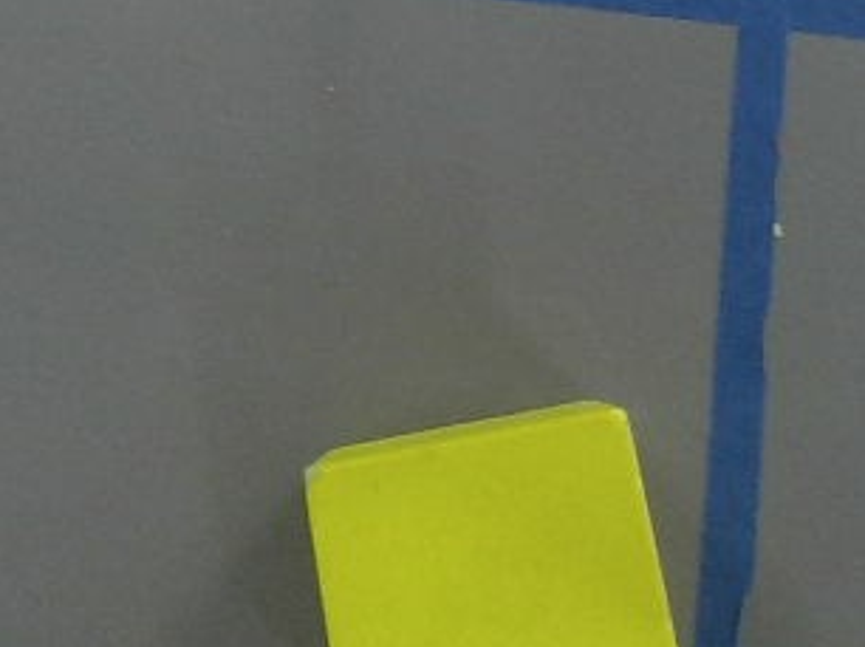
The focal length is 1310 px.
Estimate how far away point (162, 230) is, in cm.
24.0
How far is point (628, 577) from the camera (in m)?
0.199
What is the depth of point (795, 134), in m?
0.243
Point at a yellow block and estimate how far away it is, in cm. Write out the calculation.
Position in the image: (496, 600)
Edges: (332, 642), (660, 581)
Apparent span = √((660 - 332)² + (642 - 581)²) = 334 px
Actual span ≈ 5.0 cm
Depth = focal length · actual span / apparent span = 1310 · 5.0 / 334 = 19.6 cm
